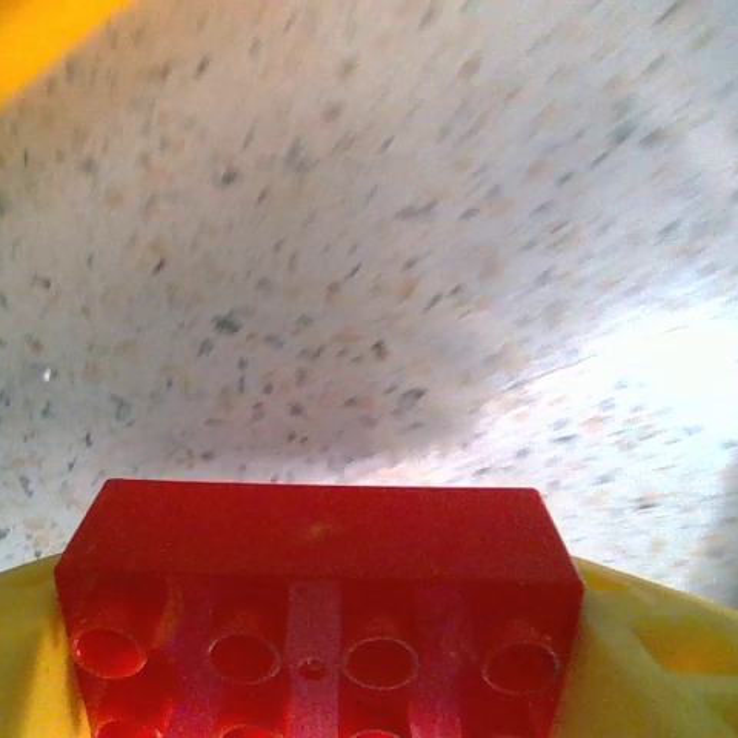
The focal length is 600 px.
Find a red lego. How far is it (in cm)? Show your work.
Location: (234, 611)
Opposite edges: (62, 608), (578, 608)
Apparent span = 578 - 62 = 516 px
Physical span: about 6.6 cm
Distance from the camera = focal length * physical span / apparent span = 600 * 6.6 / 516 = 7.7 cm
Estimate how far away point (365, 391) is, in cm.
11.7
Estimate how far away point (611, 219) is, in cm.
10.7
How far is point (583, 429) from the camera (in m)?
0.12
